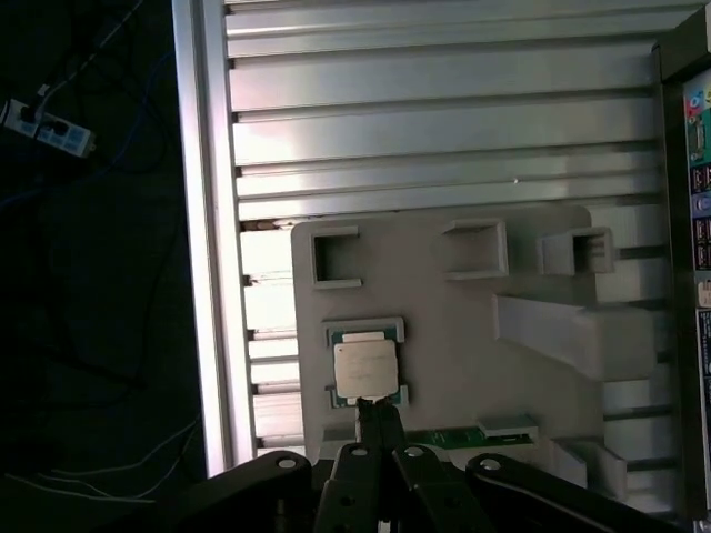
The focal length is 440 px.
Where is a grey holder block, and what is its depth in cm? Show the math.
Position in the image: (581, 250)
Opposite edges: (538, 254), (613, 249)
Size in the image = √((613 - 538)² + (254 - 249)²) = 75 px
Physical size ≈ 4.8 cm
Distance from the camera = focal length · physical size / size in the image = 440 · 4.8 / 75 = 28.2 cm
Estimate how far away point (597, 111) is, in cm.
32.1
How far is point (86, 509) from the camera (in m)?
1.154
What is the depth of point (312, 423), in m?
0.313
